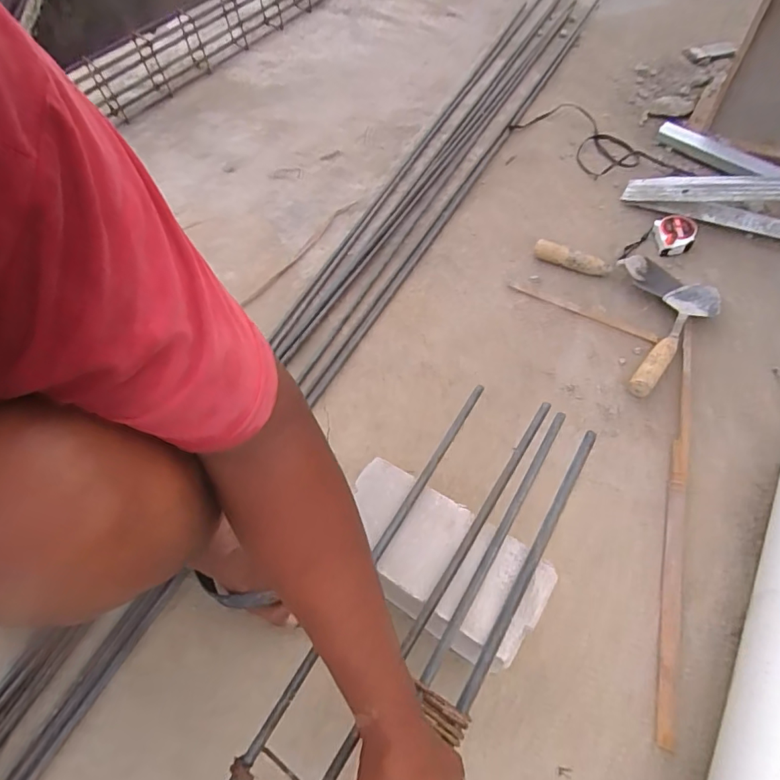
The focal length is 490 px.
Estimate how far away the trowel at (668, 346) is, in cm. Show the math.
Edges: (715, 288), (629, 391)
Actual size ≈ 21.7 cm
Size in the image = √((715 - 629)² + (391 - 288)²) = 134 px
Depth = focal length · actual size / size in the image = 490 · 21.7 / 134 = 79.4 cm
